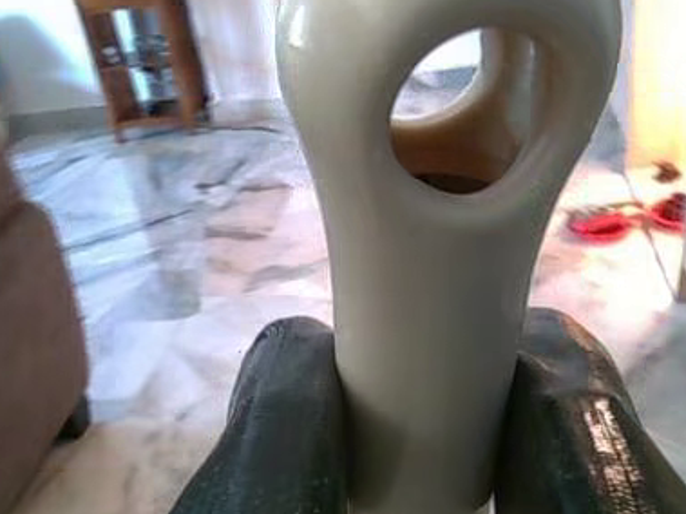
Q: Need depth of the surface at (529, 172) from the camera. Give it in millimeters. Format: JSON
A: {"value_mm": 72}
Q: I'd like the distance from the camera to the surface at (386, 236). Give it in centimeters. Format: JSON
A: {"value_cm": 7.0}
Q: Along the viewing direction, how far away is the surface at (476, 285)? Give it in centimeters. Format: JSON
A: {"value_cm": 7.1}
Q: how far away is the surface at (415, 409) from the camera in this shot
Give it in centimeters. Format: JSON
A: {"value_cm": 7.8}
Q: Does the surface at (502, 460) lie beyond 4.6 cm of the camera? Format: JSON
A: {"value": true}
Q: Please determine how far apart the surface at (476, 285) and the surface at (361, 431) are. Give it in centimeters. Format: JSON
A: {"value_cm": 2.3}
